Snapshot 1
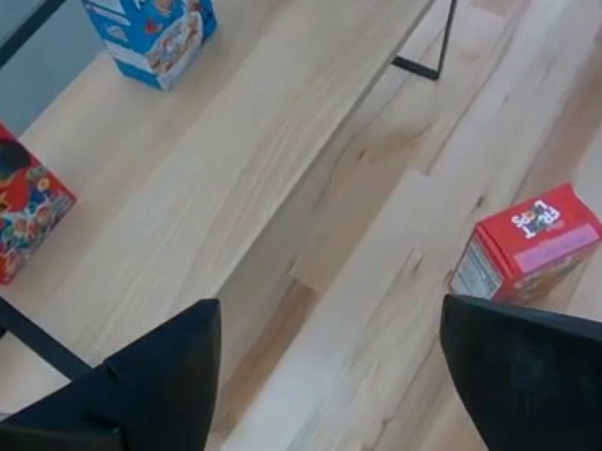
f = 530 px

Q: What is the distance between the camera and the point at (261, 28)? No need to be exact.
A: About 399 millimeters.
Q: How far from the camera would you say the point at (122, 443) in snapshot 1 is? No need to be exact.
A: About 57 millimeters.
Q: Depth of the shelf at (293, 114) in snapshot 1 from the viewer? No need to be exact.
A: About 363 millimeters.
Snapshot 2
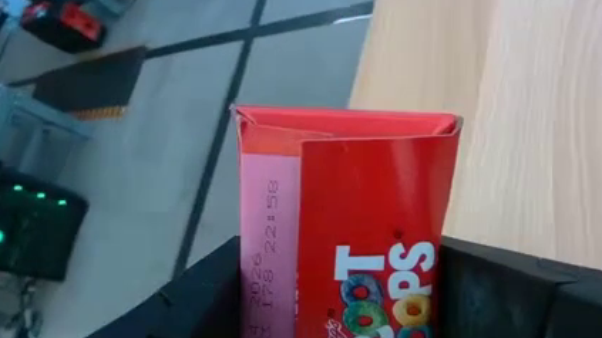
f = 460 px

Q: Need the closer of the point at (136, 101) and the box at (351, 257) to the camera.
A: The box at (351, 257).
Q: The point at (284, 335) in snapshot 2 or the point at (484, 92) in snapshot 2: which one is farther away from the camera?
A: The point at (484, 92) in snapshot 2.
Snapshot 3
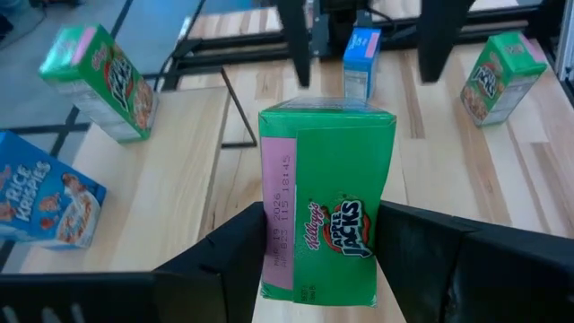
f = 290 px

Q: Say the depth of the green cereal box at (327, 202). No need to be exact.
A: About 94 millimeters.
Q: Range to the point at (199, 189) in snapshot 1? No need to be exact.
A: About 345 millimeters.
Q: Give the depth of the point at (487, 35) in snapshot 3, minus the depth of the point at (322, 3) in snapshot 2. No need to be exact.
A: -1431 millimeters.
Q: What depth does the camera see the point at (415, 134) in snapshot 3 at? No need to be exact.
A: About 489 millimeters.
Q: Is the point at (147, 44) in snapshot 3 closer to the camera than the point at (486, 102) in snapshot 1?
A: No.
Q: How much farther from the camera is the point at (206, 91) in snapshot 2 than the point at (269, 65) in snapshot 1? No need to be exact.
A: 1853 millimeters.
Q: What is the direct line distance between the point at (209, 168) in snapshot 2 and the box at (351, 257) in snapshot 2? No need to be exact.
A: About 1983 millimeters.
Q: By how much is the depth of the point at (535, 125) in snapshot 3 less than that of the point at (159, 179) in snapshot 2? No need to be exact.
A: 1742 millimeters.
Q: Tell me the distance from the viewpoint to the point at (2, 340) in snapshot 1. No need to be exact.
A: About 462 millimeters.
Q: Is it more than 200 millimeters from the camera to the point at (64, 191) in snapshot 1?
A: Yes.
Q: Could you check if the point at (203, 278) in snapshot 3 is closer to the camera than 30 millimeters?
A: No.
